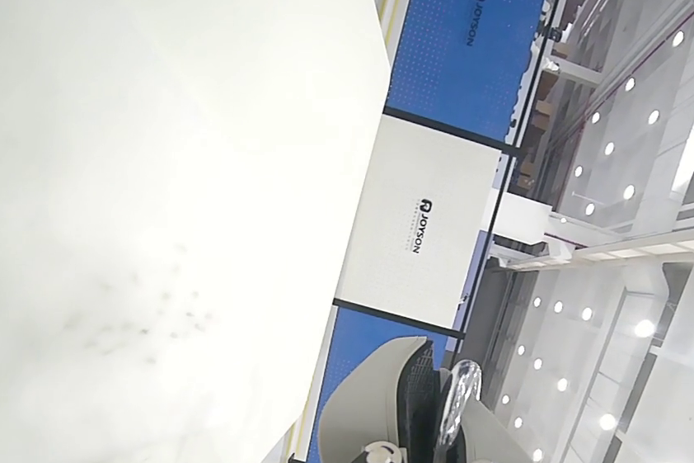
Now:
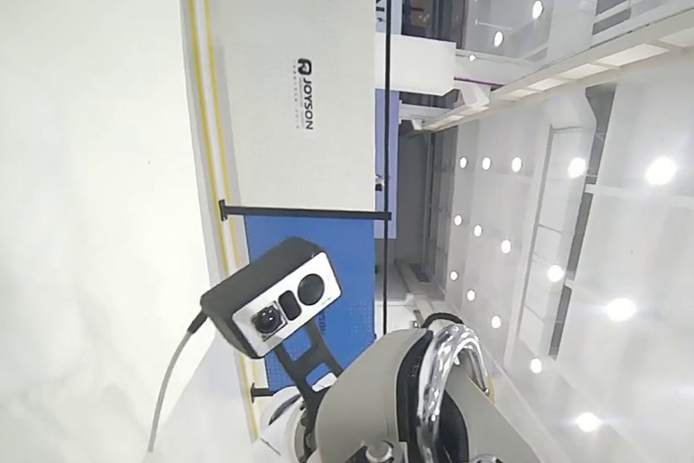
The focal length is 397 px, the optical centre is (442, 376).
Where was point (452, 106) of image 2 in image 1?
[538, 255]
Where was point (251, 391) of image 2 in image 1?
[289, 461]
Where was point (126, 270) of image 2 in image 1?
[271, 351]
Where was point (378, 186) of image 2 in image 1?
[459, 307]
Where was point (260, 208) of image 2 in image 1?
[354, 304]
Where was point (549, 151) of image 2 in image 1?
[619, 309]
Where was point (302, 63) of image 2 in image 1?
[425, 202]
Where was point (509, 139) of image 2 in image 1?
[584, 292]
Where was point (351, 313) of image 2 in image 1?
hidden
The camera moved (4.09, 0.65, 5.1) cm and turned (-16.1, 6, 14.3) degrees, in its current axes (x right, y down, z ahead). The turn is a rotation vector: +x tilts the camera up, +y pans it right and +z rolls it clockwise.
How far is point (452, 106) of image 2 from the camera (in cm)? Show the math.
Same point in image 1: (538, 255)
Lens distortion: small
Corrected for the turn = (538, 255) rotated by (16.1, -6, -14.3) degrees = (454, 104)
Disparity in x = 454 - 452 = 2 px, too small to triangulate
Depth by eye ≈ 735.5 cm
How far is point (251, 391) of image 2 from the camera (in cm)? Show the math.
Same point in image 1: (289, 461)
Lens distortion: small
Corrected for the turn = (289, 461) rotated by (16.1, -6, -14.3) degrees = (258, 391)
Disparity in x = 258 - 251 = 7 px, too small to triangulate
Depth by eye ≈ 315.3 cm
